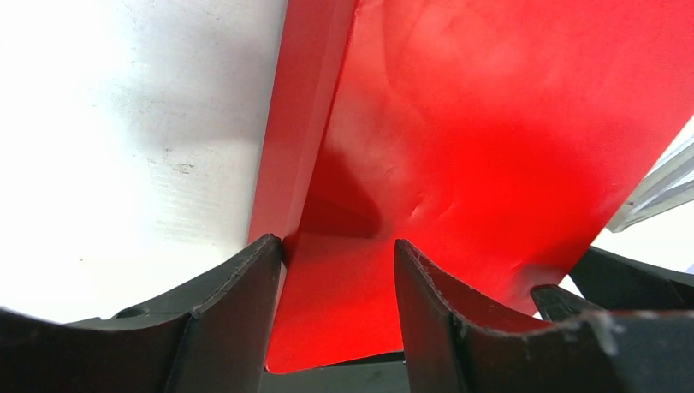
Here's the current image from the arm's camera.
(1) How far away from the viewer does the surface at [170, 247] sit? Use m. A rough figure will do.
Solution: 0.21 m.
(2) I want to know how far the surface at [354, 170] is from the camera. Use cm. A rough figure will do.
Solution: 13 cm.
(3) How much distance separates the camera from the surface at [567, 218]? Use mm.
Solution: 201 mm.
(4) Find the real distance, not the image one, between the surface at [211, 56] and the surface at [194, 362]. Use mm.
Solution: 133 mm.
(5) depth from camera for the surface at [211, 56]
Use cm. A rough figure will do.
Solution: 16 cm.
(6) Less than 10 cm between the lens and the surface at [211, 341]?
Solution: Yes.
